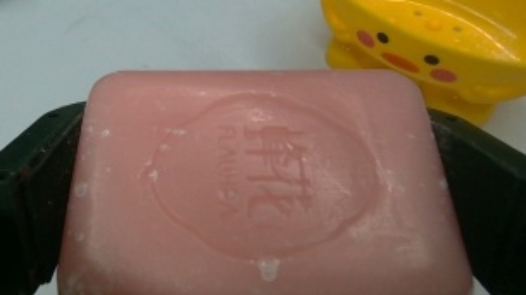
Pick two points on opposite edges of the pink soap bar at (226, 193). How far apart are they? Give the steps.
Real span ≈ 7.2 cm
Endpoints: (70, 195), (446, 192)
Span in pixels = √((446 - 70)² + (195 - 192)²) = 376 px
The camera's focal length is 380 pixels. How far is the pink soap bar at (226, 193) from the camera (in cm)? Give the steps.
Depth = focal length · real span / span in pixels = 380 · 7.2 / 376 = 7.3 cm
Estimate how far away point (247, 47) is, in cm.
23.0
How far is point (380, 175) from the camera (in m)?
0.07
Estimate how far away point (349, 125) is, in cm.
7.7
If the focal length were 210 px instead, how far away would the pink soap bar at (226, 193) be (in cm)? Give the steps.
Depth = focal length · real span / span in pixels = 210 · 7.2 / 376 = 4.0 cm
